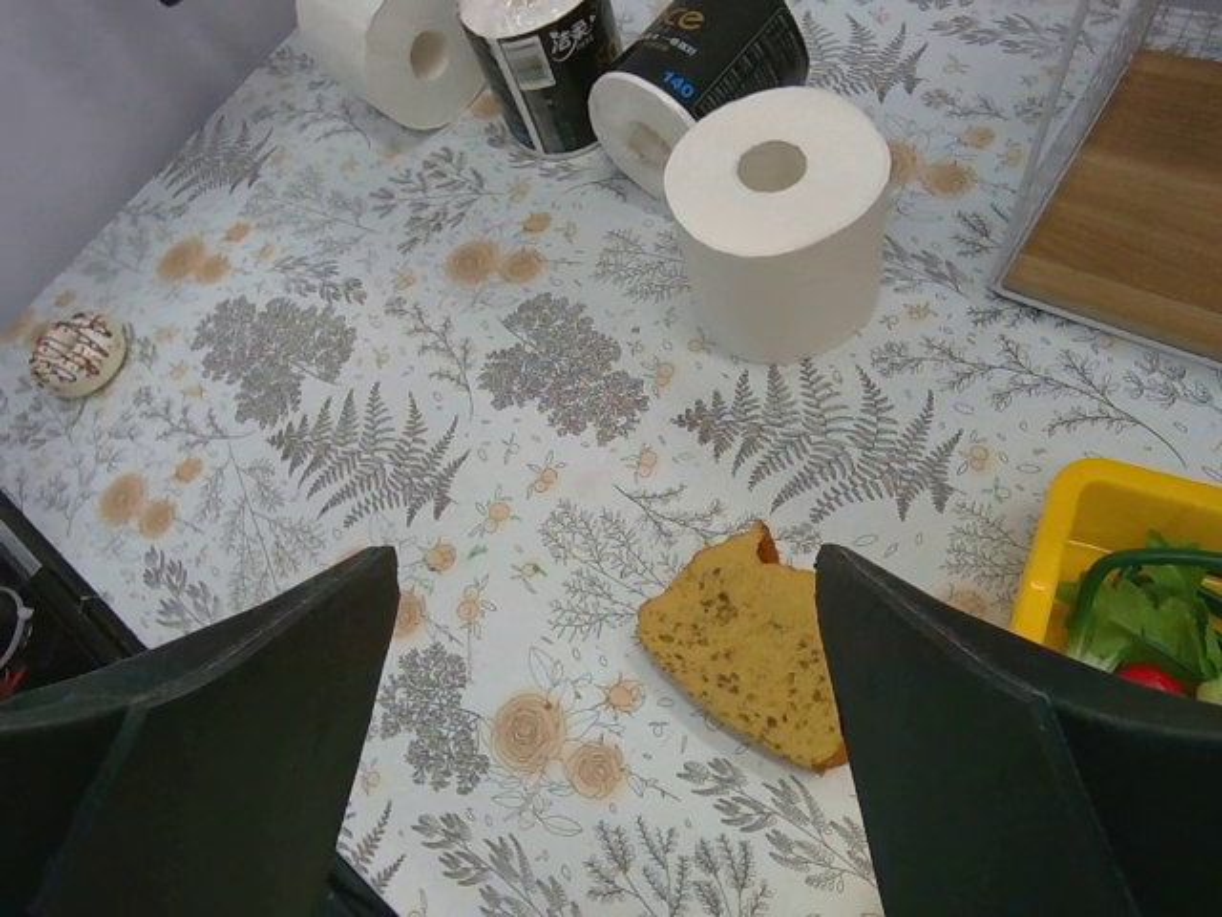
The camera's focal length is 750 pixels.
**The plain white paper-towel roll at (778,199) — how wide is it in reality (millimeters)? No need to be exact. Number only.**
101

**The tan paper towel roll at (401,52) — depth (millimeters)? No need to be exact. Number only.**
547

**Where along the depth axis is the plain white paper-towel roll at (778,199), counting from the camera (millimeters)? No need to be exact. Number only.**
365

